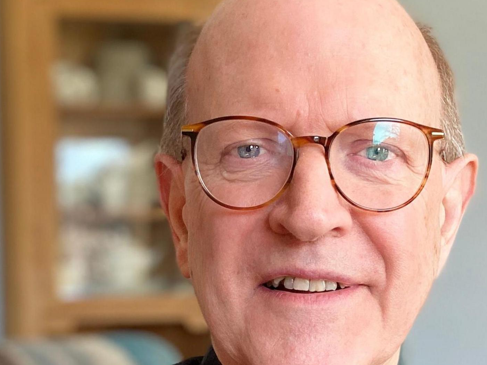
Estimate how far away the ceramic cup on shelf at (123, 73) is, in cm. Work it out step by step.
Endpoints: (123, 39), (123, 105)
Real size ≈ 22.1 cm
Size in pixels = 105 − 39 = 66 px
Focal length ≈ 1100 px
Distance from the camera = focal length × real size ÷ size in pixels = 1100 × 22.1 ÷ 66 = 368.3 cm
